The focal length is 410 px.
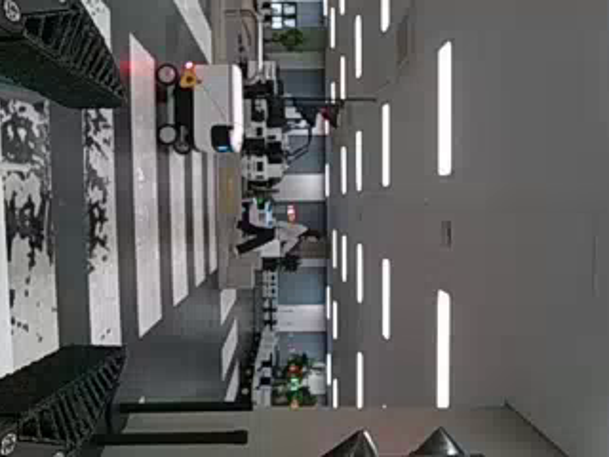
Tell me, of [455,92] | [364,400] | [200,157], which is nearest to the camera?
[455,92]

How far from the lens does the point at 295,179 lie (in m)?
13.01

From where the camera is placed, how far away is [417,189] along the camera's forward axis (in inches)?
197.34

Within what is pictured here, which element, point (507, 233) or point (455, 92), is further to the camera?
point (455, 92)

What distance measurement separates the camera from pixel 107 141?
2.52 metres

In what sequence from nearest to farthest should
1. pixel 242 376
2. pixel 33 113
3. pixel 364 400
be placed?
pixel 33 113 < pixel 364 400 < pixel 242 376

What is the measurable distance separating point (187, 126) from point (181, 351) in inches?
90.90

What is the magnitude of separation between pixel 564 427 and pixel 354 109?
24.810 ft

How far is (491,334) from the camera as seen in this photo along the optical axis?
10.647ft

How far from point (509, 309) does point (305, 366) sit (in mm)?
8235

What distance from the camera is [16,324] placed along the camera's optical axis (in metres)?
1.63

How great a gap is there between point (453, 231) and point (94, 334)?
3149 millimetres

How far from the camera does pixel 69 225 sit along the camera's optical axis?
2.07 m

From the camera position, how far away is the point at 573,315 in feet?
7.72

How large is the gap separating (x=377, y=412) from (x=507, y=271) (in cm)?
136.3

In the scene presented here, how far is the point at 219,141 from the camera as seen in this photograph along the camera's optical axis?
361.2 centimetres

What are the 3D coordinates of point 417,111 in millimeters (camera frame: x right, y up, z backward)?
(1341, 1398, -4994)

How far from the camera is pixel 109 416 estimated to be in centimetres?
243.6

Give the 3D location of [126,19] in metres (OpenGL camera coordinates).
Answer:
(-1.271, 1.491, -2.848)

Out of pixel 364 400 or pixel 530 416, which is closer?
pixel 530 416

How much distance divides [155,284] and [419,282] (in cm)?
305.6

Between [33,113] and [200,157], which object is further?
[200,157]

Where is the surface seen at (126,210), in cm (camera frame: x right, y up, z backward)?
(-125.6, 12.7, -283.5)
